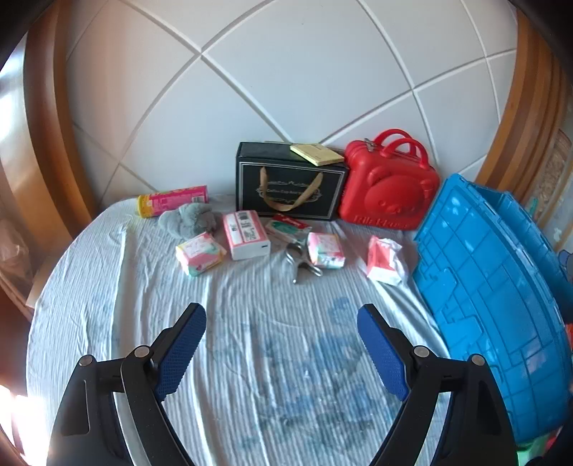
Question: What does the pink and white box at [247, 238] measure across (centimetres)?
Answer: 8.6 centimeters.

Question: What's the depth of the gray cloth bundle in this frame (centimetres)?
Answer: 49.1 centimeters.

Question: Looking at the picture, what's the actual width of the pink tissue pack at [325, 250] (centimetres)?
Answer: 8.1 centimeters.

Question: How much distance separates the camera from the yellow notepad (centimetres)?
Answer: 51.0 centimeters.

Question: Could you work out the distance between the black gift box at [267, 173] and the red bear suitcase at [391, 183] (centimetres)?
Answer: 31.8 centimeters.

